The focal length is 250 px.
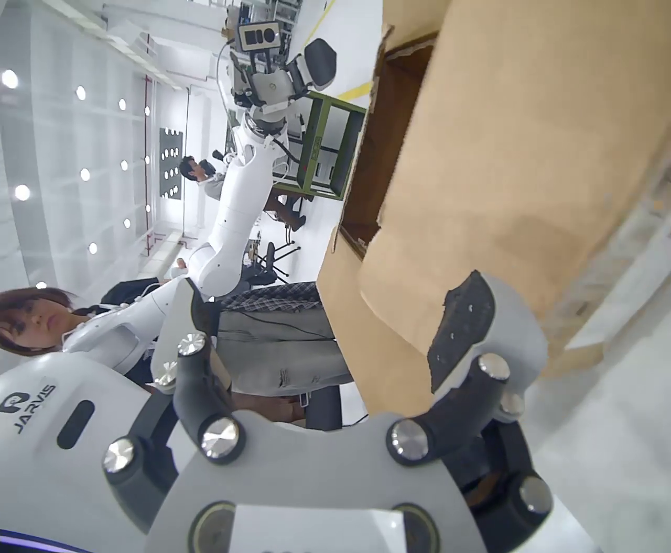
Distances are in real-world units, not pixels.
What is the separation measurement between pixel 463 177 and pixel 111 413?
1.663 feet

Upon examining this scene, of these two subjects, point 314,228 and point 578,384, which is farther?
point 314,228

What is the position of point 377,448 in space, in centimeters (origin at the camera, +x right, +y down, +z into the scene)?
(1.1, 4.2, 5.7)

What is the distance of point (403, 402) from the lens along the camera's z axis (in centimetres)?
21.7

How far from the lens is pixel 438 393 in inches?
3.01

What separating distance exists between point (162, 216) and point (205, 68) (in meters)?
3.394

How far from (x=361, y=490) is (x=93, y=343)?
622 millimetres

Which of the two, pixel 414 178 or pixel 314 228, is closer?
pixel 414 178

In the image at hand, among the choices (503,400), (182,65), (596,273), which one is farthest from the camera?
(182,65)

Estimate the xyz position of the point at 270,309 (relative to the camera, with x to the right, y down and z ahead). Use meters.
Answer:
(-0.184, 0.131, 0.796)

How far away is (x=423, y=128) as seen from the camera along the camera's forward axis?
6.16 inches

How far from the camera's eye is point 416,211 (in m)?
0.170

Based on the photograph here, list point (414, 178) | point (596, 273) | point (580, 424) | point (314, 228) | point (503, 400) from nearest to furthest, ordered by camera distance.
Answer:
point (503, 400) → point (596, 273) → point (414, 178) → point (580, 424) → point (314, 228)

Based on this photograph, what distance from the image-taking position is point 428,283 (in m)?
0.172

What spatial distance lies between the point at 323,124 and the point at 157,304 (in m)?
1.498

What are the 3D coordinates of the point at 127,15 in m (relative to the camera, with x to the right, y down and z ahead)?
(-3.492, -4.428, 3.782)

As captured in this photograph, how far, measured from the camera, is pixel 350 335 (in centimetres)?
31.9

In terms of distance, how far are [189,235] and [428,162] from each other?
649.9 centimetres

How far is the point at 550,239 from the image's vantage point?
0.114m

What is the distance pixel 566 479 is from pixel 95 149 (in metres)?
6.698

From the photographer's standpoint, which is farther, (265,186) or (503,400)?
(265,186)

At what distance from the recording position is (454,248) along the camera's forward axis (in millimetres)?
153

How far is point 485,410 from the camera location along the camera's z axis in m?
0.063
